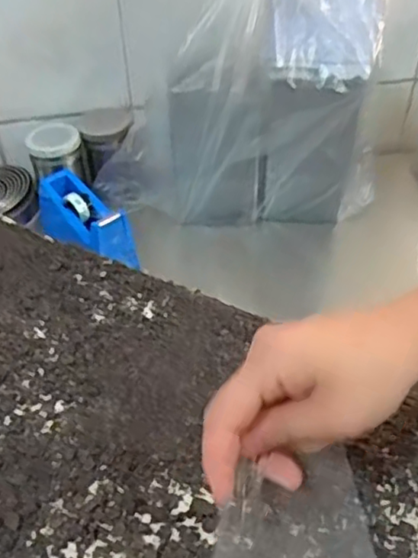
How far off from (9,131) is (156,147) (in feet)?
0.710

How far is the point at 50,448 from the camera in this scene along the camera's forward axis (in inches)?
15.22

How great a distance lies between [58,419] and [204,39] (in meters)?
0.450

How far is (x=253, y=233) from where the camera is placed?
84.1 cm

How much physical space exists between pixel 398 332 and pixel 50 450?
235mm

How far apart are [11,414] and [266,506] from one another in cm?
18.5

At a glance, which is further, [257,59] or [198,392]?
[257,59]

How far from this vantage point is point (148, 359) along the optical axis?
1.442 feet

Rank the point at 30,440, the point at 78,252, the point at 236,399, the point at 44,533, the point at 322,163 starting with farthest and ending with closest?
the point at 322,163, the point at 78,252, the point at 30,440, the point at 44,533, the point at 236,399

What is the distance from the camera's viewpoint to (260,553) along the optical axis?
325 mm

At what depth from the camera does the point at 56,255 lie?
0.524 metres

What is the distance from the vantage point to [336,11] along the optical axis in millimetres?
664

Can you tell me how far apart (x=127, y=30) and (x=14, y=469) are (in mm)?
593

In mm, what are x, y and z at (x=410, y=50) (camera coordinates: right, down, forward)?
(286, -313, 915)

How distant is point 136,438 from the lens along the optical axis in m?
0.386

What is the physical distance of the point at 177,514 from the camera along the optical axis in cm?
34.5

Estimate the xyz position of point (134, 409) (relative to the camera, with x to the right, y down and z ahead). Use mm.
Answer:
(-50, 90, 404)

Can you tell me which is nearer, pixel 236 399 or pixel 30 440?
pixel 236 399

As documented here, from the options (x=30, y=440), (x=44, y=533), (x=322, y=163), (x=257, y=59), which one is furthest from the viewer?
(x=322, y=163)

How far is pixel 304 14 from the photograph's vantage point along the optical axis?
26.36 inches

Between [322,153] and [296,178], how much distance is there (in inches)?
1.83

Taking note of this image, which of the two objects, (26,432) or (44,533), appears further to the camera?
(26,432)

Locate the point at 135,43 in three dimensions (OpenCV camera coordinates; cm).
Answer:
(-9.0, -28.1, 80.7)
